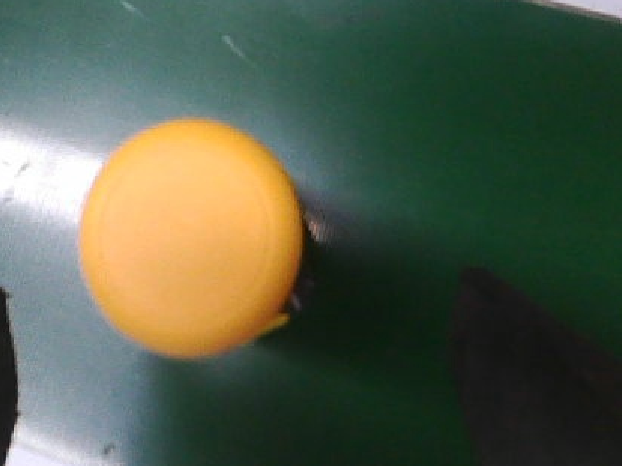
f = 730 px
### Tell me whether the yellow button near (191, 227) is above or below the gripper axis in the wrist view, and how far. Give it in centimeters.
up by 1.5 centimeters

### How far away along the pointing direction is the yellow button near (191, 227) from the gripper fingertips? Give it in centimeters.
0.9 centimeters

